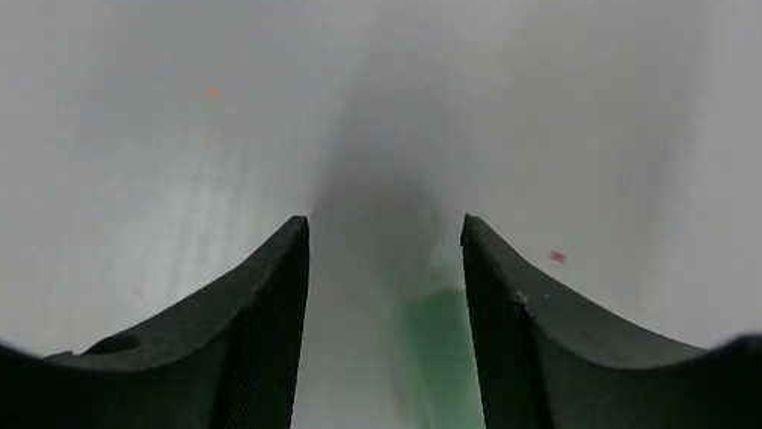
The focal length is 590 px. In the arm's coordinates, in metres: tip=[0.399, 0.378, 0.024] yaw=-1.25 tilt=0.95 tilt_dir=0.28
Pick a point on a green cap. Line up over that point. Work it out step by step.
Green cap: at (438, 369)
Going straight down, the gripper lands at: (381, 230)
Error right in the image ≈ 0.015 m
Error up in the image ≈ -0.038 m
Image right, in the arm's axes = (cos(yaw), sin(yaw)) = (cos(-1.25), sin(-1.25)) = (0.315, -0.949)
Image up, in the arm's axes = (-sin(yaw), cos(yaw)) = (0.949, 0.315)
Move = error right · image right + error up · image up = 0.015 · (0.315, -0.949) + (-0.038) · (0.949, 0.315) = (-0.031, -0.026) m
Target = tip + move = (0.399, 0.378) + (-0.031, -0.026) = (0.368, 0.352) m
Distance to move = √((-0.031)² + (-0.026)²) = 0.040 m
Lined up before the move (within 0.02 m)? 0.040 ≥ 0.02, so no
